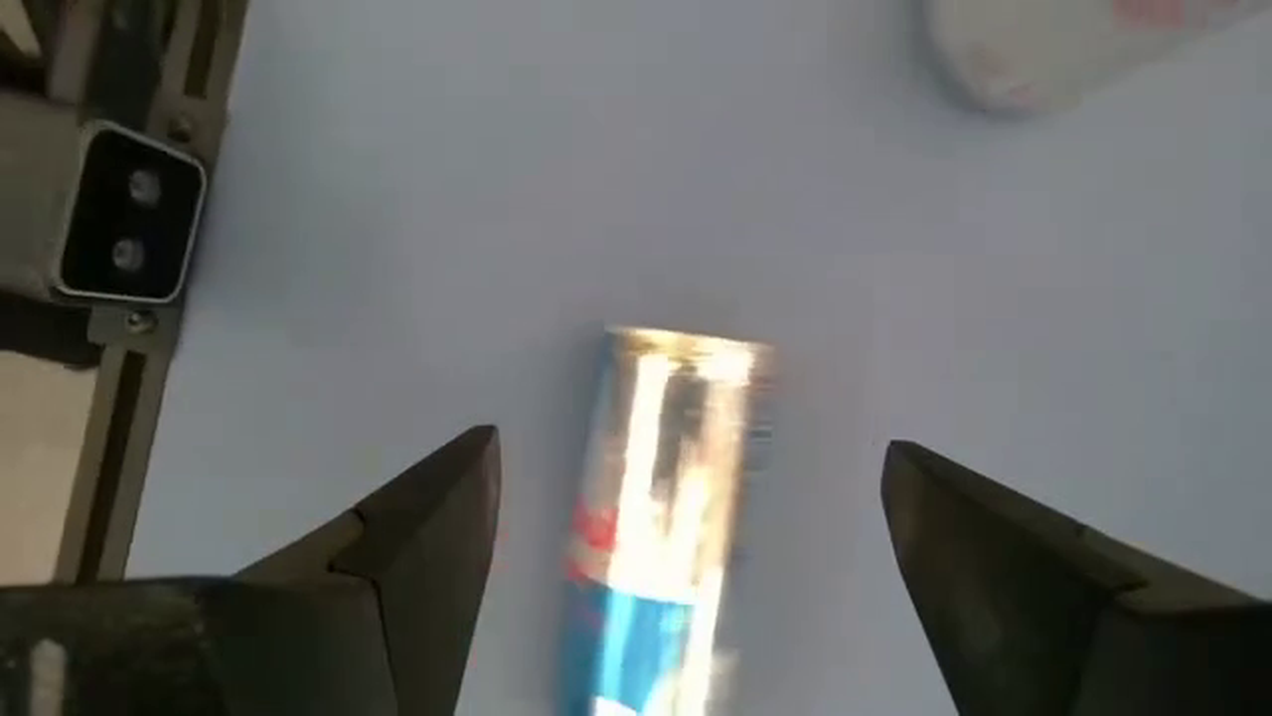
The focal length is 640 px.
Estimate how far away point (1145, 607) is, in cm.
5.8
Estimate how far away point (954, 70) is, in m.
0.21
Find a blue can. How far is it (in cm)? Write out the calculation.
Location: (666, 506)
Edges: (575, 514), (729, 541)
Size in pixels = √((729 - 575)² + (541 - 514)²) = 156 px
Actual size ≈ 4.1 cm
Distance from the camera = focal length × actual size / size in pixels = 640 × 4.1 / 156 = 16.8 cm
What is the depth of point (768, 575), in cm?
21.3
